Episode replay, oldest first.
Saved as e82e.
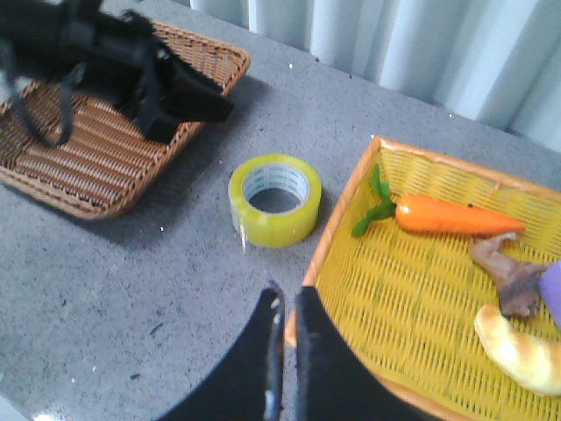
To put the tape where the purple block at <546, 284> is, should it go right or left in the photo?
right
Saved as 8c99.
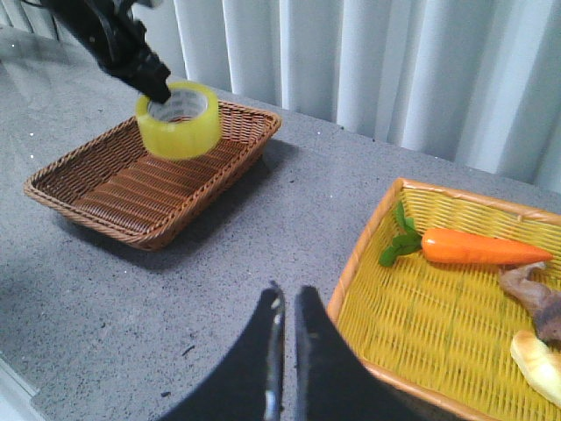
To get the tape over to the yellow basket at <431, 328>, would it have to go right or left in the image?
right
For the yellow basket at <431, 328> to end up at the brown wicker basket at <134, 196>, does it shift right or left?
left
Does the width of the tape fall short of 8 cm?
No.
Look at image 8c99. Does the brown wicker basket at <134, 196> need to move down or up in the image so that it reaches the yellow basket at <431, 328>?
down
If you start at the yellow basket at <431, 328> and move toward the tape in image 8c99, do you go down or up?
up
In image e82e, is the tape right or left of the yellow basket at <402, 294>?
left
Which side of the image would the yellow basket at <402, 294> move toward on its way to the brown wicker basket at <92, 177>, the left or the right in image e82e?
left
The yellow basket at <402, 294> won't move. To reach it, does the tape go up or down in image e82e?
down
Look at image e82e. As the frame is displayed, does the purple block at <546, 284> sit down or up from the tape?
down
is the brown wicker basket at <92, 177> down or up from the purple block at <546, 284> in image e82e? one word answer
up
